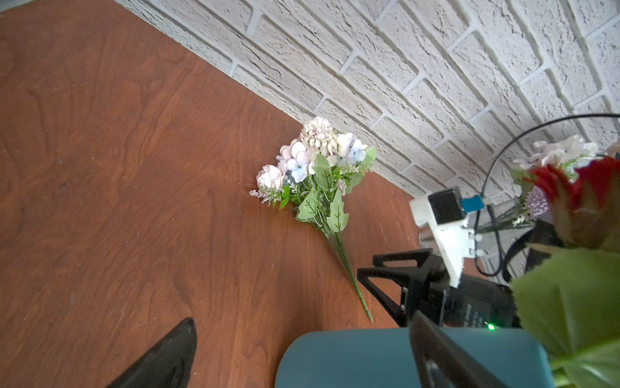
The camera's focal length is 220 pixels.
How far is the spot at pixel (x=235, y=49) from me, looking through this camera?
0.400m
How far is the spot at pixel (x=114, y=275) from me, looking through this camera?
0.194m
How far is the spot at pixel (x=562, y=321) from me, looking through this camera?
0.094m
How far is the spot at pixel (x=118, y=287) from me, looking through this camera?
0.191m
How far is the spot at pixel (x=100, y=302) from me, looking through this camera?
0.181m
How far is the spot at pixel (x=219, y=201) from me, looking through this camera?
0.283m
